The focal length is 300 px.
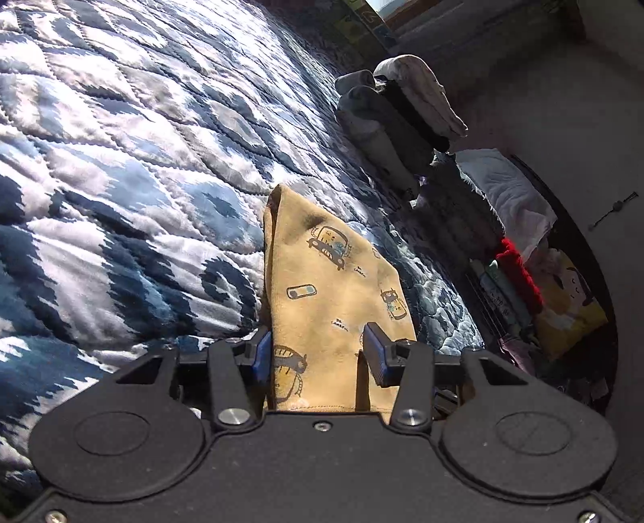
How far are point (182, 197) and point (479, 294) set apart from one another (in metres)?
0.645

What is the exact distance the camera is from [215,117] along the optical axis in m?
0.190

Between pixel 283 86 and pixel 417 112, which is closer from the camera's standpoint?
pixel 283 86

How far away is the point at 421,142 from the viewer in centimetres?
55.9

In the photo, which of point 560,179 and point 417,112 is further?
point 560,179

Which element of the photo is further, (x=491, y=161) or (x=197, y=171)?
(x=491, y=161)

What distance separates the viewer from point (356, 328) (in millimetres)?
168

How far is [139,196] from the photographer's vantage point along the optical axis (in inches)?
4.43

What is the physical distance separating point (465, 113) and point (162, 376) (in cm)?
219.3

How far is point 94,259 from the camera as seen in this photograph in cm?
8.4

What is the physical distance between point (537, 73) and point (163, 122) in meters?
2.339

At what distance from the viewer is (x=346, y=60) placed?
1534 mm

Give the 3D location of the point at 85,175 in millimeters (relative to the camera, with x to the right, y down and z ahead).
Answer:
(-99, -35, 92)

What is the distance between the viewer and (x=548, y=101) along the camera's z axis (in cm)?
128.9

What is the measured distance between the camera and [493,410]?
56mm

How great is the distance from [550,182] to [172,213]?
170.5cm

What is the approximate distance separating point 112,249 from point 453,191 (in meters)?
0.657

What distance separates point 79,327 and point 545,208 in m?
1.338

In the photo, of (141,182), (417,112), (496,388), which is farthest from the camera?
(417,112)

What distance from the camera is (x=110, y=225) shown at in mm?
95

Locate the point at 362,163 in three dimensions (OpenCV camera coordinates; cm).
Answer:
(6.5, -16.1, 48.5)

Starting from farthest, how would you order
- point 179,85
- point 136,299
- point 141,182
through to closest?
point 179,85 > point 141,182 > point 136,299

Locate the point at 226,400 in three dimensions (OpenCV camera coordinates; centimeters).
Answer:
(-2.4, 3.5, 6.5)
